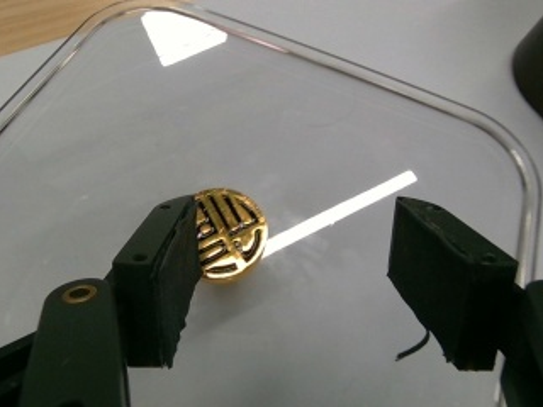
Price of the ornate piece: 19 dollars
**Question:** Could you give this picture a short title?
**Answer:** Gold Button Between Black Grippers

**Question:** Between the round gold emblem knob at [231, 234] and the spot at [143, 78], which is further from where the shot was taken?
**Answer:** The farther one is the spot at [143, 78].

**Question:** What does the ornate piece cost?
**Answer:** 19 dollars

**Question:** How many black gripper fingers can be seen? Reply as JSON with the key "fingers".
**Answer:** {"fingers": 2}

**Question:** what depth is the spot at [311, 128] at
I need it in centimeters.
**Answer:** Depth: 18.9 centimeters.

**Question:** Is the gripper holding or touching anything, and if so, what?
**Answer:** Possibly touching a round gold knob with its left finger

